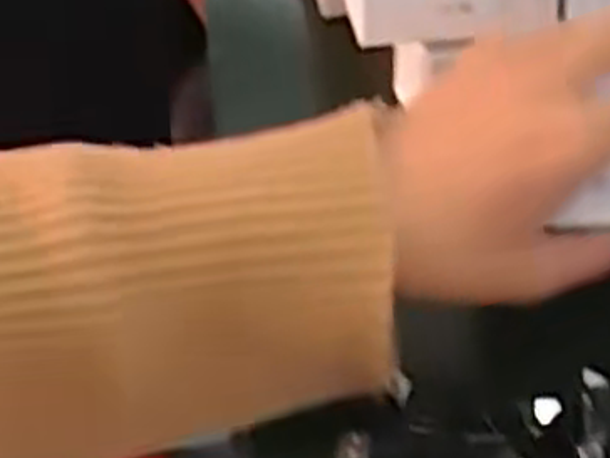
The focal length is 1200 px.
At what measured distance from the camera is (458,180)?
14.60 inches

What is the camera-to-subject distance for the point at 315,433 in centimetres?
40.8

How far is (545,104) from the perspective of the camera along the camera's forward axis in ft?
1.25

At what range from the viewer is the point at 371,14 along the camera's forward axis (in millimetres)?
459

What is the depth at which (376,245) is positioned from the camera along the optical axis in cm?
36.1

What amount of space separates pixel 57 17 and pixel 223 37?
370mm

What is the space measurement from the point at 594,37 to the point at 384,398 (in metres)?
0.14

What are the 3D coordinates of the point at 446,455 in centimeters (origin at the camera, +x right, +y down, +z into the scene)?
(4.7, 7.5, 39.9)

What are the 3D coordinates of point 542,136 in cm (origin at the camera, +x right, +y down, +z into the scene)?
(7.5, -2.9, 37.3)

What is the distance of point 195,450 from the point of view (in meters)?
1.28

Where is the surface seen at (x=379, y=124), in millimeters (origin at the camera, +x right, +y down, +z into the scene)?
(25, -34, 392)

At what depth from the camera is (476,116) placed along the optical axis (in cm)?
38.2

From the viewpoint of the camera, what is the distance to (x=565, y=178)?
14.94 inches

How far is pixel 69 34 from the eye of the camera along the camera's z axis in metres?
1.05
